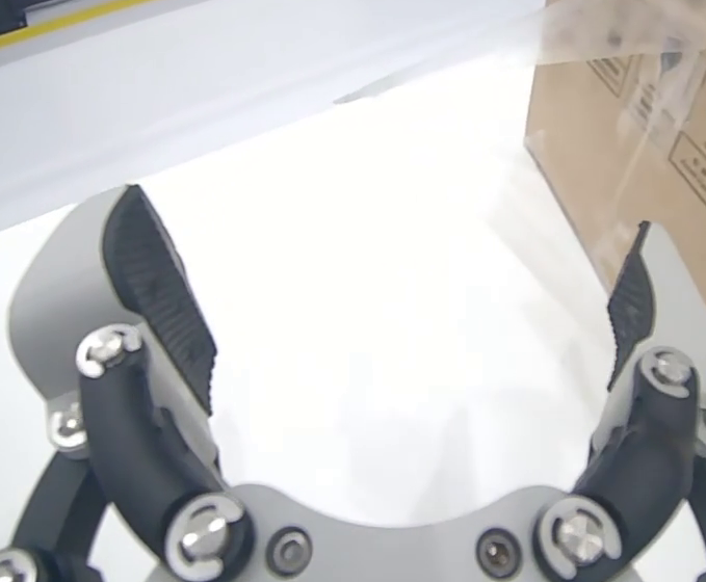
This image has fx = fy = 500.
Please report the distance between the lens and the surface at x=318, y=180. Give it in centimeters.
34.9
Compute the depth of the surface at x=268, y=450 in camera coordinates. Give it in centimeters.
26.1
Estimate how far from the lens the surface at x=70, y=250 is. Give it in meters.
0.095
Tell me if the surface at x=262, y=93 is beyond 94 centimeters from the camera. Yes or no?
yes
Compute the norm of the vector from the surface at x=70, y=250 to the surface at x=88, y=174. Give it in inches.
55.6
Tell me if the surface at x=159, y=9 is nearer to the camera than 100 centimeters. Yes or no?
no
